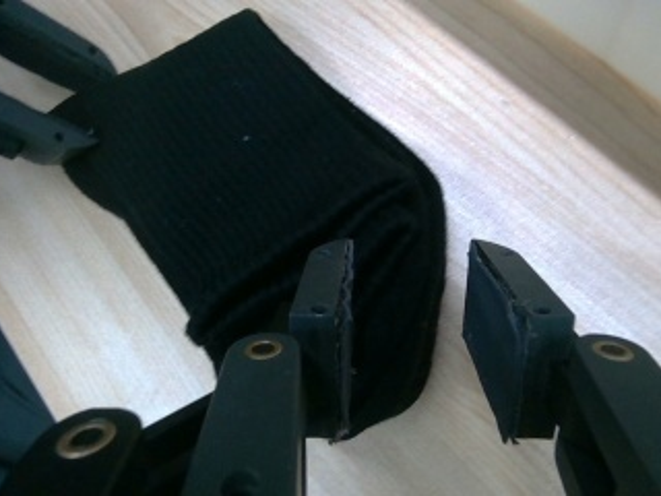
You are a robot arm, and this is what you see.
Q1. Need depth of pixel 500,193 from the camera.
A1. 139 millimeters.

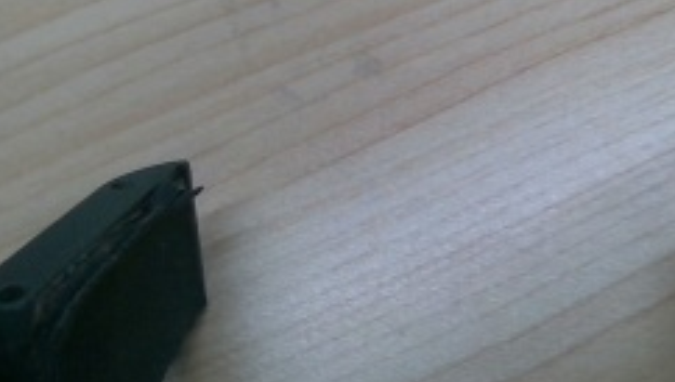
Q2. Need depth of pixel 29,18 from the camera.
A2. 126 millimeters.

